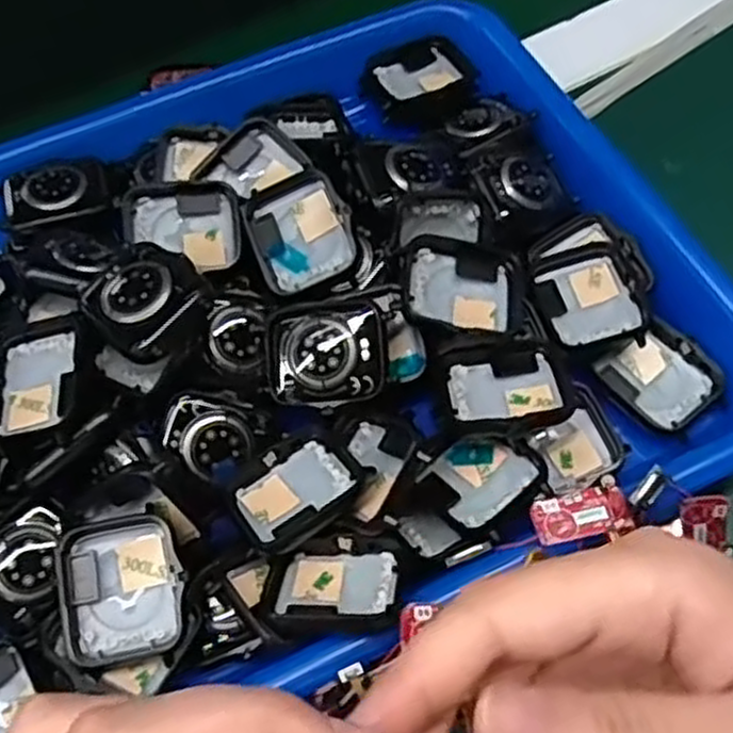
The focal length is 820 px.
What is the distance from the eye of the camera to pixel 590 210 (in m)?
0.330

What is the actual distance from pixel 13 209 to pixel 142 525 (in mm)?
140

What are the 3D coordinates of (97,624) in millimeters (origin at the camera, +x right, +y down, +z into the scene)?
(-82, 79, 250)

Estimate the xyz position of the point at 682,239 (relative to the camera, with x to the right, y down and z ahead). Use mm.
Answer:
(118, -48, 312)

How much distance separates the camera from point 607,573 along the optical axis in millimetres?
169

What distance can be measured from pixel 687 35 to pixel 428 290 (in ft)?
0.736

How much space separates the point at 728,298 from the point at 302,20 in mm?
1779

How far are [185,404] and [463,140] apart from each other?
16.0 centimetres

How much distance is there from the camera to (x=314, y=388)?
0.279 m

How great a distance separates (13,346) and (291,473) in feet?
0.348

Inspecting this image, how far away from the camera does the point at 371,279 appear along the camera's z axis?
0.989 ft

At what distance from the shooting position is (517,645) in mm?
165

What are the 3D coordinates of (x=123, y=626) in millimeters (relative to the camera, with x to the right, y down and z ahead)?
(-75, 80, 251)

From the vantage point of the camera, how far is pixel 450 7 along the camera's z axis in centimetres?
37.3

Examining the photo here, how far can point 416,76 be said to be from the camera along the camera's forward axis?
37.0 centimetres

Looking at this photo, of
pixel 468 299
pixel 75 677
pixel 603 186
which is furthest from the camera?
pixel 603 186

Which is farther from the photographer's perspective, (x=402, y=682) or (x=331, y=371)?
(x=331, y=371)

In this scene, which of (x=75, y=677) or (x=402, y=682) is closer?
(x=402, y=682)

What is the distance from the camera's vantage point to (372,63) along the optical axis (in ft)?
1.210

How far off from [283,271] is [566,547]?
0.455 ft

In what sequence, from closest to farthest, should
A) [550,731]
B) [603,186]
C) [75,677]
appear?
[550,731]
[75,677]
[603,186]

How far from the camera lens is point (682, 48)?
0.403m

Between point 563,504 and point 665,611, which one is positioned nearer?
point 665,611
